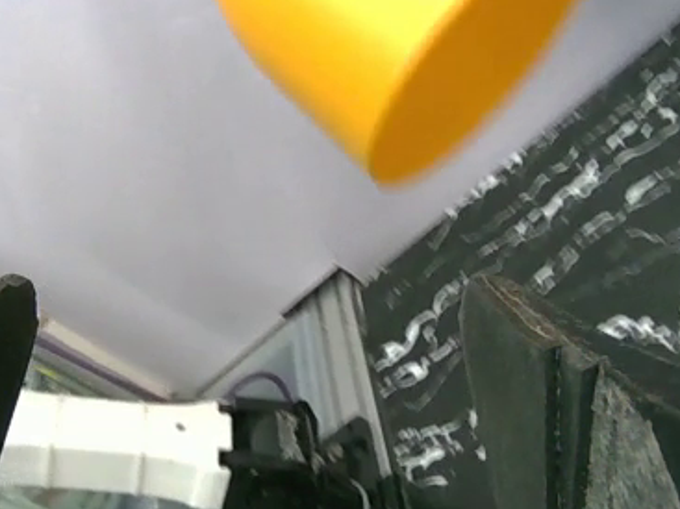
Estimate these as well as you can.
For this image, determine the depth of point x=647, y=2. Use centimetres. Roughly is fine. Looks like 69 cm.
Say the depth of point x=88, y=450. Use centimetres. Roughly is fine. Roughly 49 cm.
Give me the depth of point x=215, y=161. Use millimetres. The camera is 740 mm from point x=215, y=161.
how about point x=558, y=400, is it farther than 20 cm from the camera No
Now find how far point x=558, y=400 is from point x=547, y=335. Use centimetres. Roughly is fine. About 1 cm.
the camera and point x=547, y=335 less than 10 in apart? Yes
